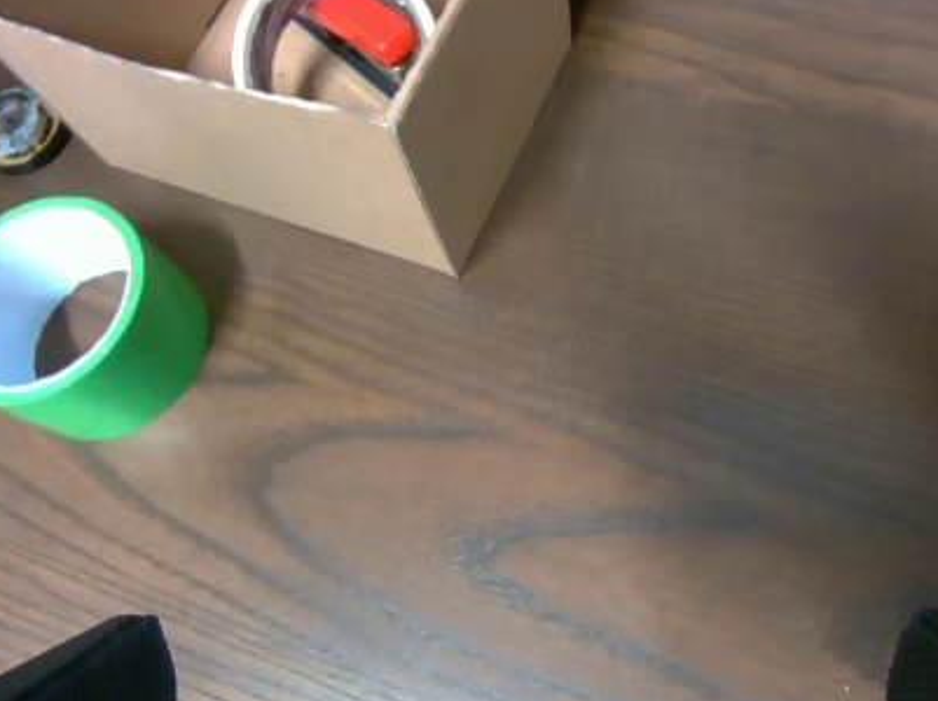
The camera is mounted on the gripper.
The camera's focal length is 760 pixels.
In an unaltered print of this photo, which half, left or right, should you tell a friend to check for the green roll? Left.
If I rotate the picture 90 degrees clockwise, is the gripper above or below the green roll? Below.
